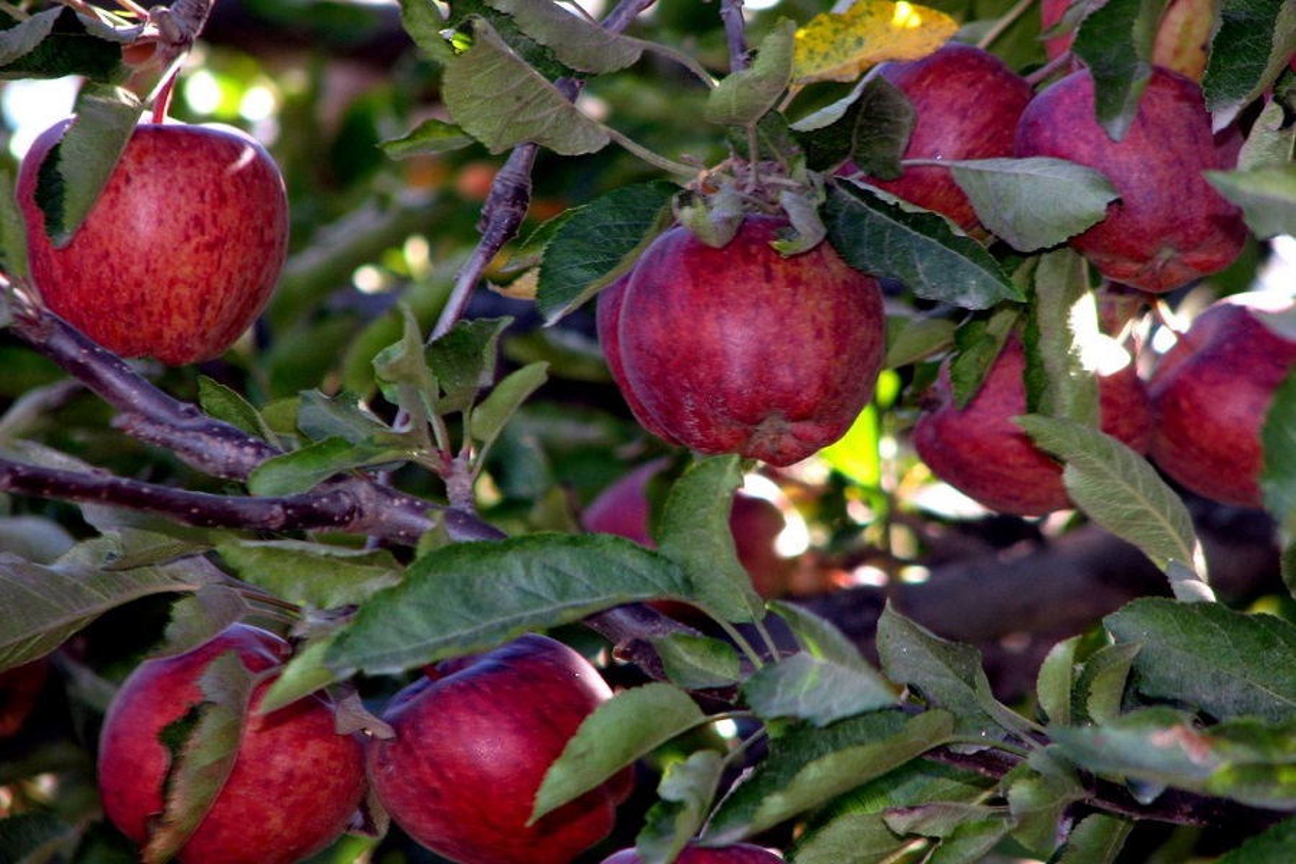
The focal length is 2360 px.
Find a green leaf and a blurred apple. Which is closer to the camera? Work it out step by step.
Green leaf: at (498, 596), depth ≈ 55.5 cm
Blurred apple: at (1002, 445), depth ≈ 75.8 cm
Compare the depths: 55.5 < 75.8
Closer to the camera: green leaf
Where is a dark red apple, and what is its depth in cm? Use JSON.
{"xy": [743, 343], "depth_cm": 63.3}
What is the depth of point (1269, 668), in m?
0.597
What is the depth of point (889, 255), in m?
0.617
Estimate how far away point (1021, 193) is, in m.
0.636
